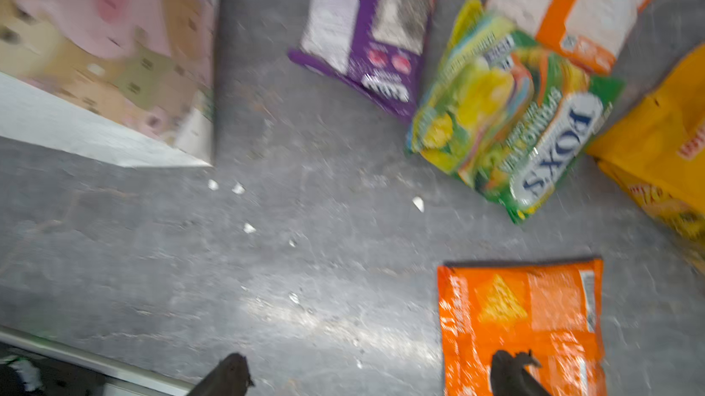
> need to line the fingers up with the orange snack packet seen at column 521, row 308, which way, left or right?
right
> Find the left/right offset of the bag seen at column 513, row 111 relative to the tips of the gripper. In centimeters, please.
right by 12.2 cm
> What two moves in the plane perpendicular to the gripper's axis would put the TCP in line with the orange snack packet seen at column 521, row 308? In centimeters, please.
right by 13.9 cm, then down by 10.4 cm
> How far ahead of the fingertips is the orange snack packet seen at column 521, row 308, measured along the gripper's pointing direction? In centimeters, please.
12.7 cm
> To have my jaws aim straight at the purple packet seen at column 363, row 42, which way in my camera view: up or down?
up
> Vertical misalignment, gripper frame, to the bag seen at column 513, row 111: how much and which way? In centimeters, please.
up by 4.6 cm
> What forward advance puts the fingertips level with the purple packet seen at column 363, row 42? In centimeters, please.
23.4 cm
